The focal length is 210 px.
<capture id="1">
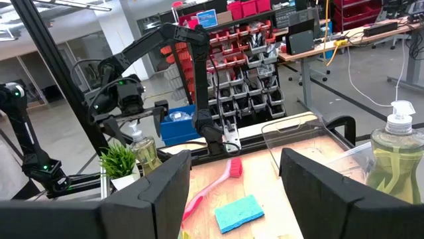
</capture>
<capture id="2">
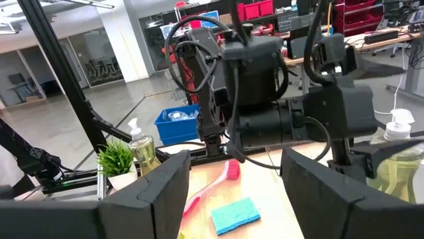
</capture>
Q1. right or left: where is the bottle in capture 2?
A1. left

